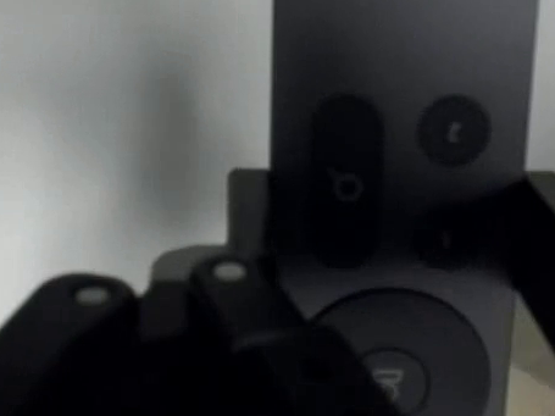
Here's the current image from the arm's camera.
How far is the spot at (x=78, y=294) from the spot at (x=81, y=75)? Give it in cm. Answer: About 16.5 cm
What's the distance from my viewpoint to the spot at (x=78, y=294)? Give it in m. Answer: About 0.117 m
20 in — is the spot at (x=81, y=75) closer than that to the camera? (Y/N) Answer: Y
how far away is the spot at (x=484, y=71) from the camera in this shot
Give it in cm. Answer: About 16.0 cm
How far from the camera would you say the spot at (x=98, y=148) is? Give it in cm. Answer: About 27.2 cm
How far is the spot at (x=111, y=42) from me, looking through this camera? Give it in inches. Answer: About 10.6 in
